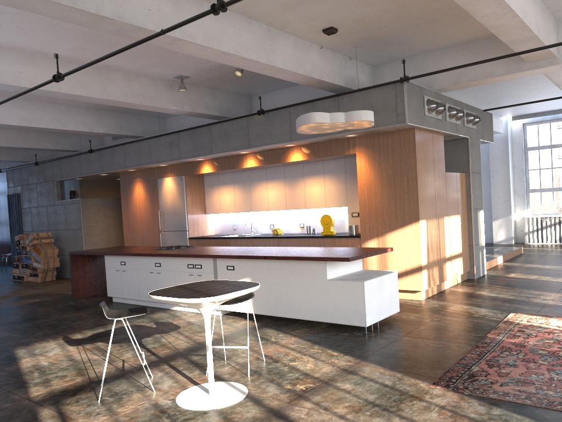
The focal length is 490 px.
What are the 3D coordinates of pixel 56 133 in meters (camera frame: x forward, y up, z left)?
(12.77, 2.32, 6.44)

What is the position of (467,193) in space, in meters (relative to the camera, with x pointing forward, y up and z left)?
(9.33, 0.55, -3.19)

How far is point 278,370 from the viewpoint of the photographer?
190 inches

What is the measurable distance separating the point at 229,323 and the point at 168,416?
301cm

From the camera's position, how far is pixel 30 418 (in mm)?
4005

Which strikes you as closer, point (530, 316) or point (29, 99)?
point (530, 316)

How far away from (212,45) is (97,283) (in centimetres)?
662

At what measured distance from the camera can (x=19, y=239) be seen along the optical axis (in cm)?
1333

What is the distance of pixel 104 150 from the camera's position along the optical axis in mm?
11948

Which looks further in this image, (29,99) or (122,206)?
(122,206)

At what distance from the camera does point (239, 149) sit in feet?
30.1

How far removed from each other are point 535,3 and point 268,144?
464 cm

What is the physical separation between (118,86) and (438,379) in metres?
6.52

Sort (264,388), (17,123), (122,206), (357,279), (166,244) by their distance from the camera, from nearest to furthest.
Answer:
(264,388)
(357,279)
(17,123)
(166,244)
(122,206)

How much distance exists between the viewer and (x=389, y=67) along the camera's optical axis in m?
8.34

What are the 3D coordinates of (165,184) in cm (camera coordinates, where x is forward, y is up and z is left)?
(1125, 85, 316)

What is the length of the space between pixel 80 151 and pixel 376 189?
8.43 meters

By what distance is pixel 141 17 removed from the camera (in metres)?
4.80

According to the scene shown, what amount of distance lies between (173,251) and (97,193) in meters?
6.21

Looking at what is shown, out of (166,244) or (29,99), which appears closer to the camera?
(29,99)

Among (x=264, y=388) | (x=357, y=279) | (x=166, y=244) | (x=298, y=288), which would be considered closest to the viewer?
(x=264, y=388)

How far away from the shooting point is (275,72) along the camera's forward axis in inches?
265

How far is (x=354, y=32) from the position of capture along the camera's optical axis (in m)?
6.77
